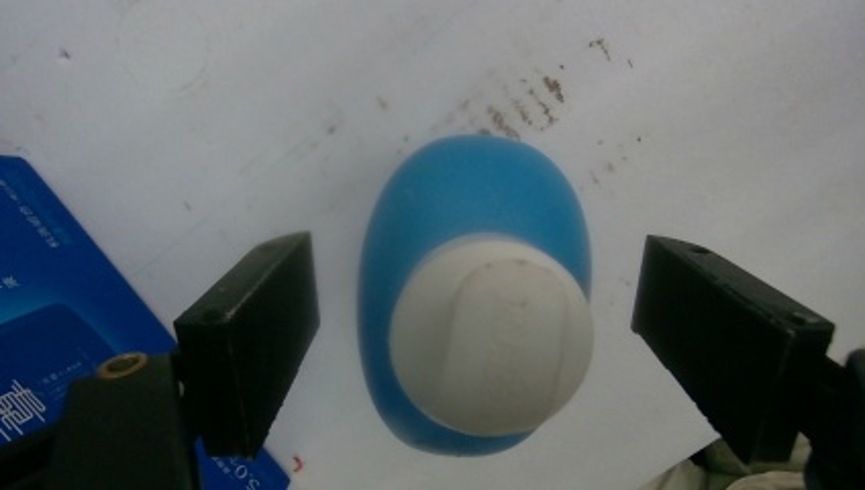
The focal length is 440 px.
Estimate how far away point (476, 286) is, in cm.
6.1
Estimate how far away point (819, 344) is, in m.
0.065
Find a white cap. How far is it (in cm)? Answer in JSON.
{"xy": [490, 321], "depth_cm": 6.1}
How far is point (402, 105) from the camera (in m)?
0.245
